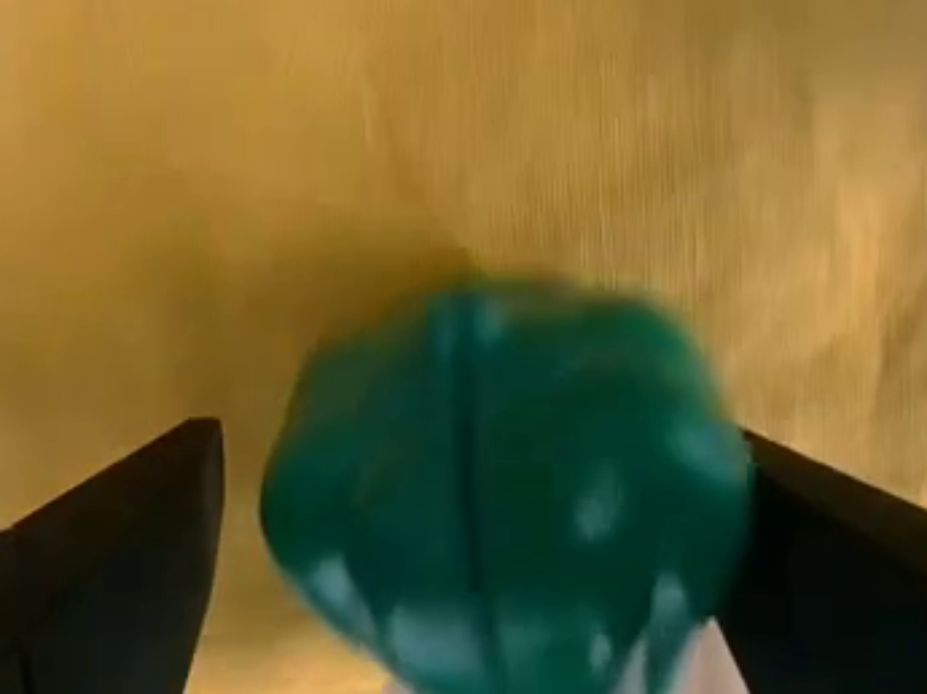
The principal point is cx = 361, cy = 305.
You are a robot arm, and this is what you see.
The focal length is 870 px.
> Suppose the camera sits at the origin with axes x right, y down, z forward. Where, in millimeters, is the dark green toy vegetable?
(11, 19, 76)
